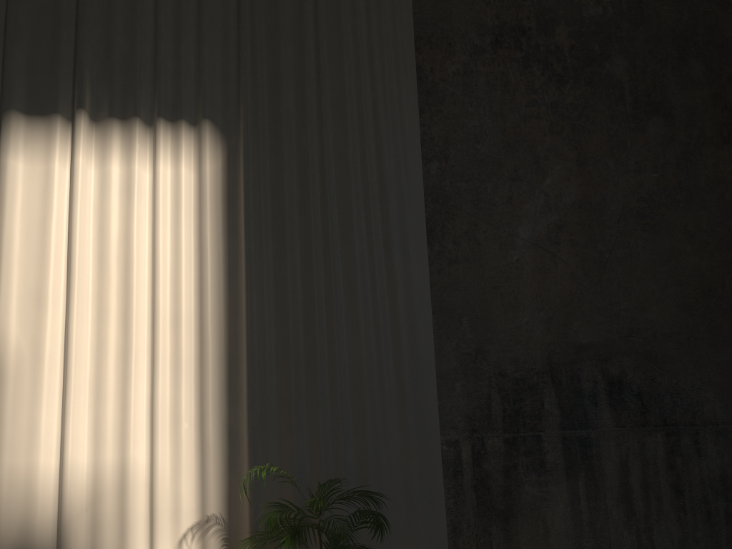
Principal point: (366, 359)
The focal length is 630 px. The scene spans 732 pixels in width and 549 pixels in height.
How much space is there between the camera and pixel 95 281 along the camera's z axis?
517 cm

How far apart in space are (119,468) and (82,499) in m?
0.36

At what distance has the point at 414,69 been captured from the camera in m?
5.93

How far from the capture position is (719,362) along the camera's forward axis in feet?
19.8

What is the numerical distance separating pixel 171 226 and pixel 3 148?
1468mm

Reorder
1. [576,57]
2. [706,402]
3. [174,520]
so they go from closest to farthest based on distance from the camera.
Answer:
[174,520] < [706,402] < [576,57]

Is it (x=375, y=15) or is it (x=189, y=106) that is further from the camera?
(x=375, y=15)

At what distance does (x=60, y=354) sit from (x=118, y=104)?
2213mm

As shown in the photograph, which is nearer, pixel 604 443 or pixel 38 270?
pixel 38 270

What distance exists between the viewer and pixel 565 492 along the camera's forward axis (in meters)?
5.57

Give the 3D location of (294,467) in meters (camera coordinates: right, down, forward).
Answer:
(-0.58, 0.87, 5.08)

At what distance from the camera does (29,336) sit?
4984mm

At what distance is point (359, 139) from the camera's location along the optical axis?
18.8ft

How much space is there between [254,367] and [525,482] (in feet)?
8.41

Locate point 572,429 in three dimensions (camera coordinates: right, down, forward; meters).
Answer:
(1.87, 0.63, 5.69)

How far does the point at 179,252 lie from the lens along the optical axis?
525 centimetres

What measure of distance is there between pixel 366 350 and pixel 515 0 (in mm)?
4034

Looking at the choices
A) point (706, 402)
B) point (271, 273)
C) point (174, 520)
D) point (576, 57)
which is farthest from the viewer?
point (576, 57)

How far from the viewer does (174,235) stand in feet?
17.4

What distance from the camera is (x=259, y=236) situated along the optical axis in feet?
17.7

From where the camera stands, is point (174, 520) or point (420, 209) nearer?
point (174, 520)

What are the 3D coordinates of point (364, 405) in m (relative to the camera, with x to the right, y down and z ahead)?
(-0.01, 0.39, 5.26)

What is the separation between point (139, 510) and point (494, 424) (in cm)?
304
